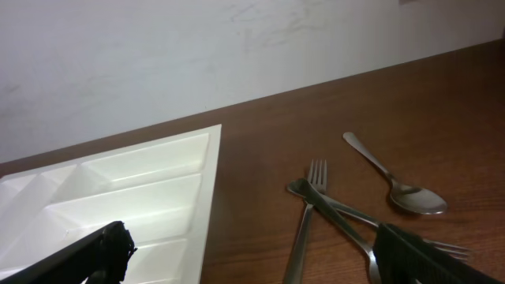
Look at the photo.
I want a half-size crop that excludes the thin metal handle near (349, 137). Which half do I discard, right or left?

right

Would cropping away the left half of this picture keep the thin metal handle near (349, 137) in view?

yes

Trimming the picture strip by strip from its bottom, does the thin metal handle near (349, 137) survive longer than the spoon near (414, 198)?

yes

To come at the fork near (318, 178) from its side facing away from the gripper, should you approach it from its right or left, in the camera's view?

right

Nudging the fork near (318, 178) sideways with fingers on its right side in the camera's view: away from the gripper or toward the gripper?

toward the gripper

